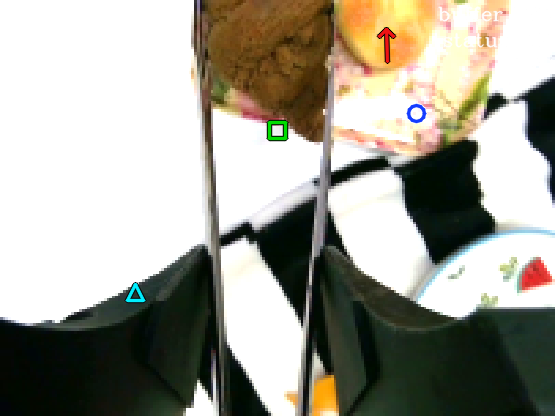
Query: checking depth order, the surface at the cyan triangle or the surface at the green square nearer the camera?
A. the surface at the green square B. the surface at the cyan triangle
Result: B. the surface at the cyan triangle
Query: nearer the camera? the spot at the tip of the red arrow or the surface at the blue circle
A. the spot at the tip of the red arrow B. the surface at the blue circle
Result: A. the spot at the tip of the red arrow
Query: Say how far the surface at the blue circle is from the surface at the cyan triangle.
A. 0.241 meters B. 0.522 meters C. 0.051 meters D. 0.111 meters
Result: A. 0.241 meters
